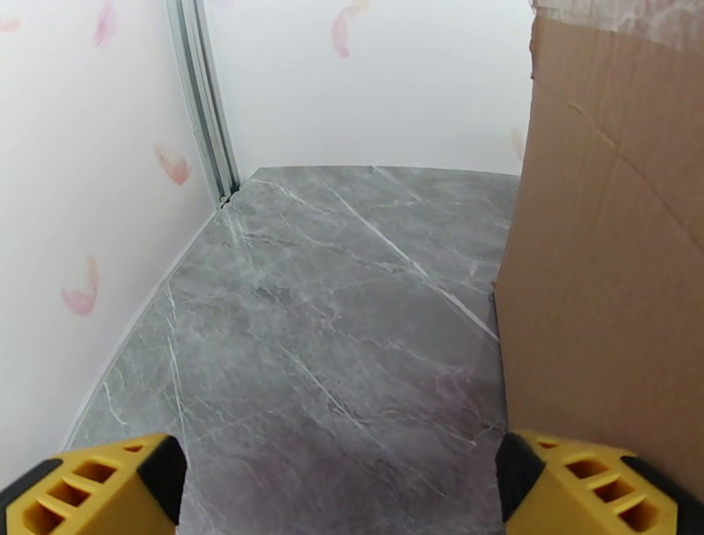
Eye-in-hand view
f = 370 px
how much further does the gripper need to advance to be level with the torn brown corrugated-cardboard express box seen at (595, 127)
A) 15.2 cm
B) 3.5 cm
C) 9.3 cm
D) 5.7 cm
D
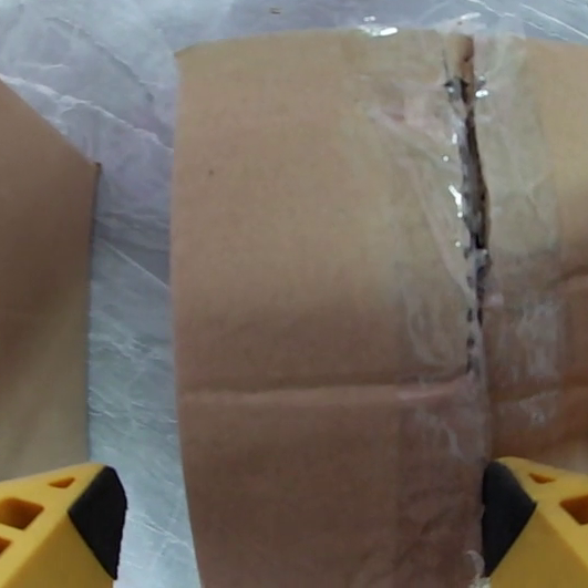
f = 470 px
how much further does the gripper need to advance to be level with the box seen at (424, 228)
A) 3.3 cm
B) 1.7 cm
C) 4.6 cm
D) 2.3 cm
A
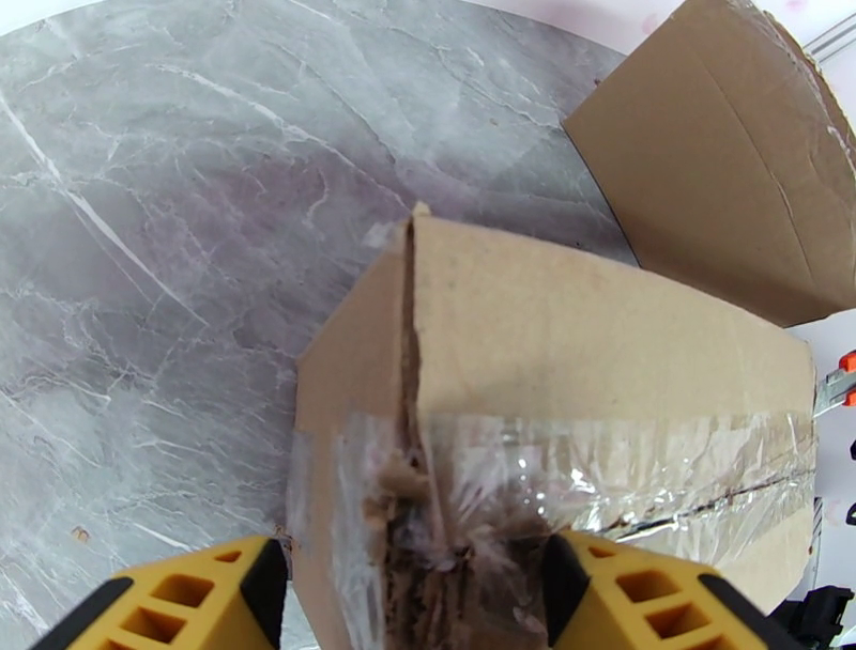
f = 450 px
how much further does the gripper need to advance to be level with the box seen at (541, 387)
2.1 cm
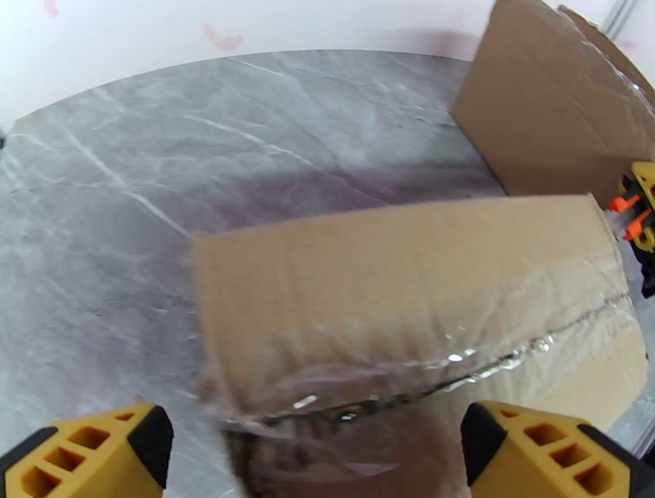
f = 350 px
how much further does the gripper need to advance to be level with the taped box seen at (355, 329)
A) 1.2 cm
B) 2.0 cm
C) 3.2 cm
C
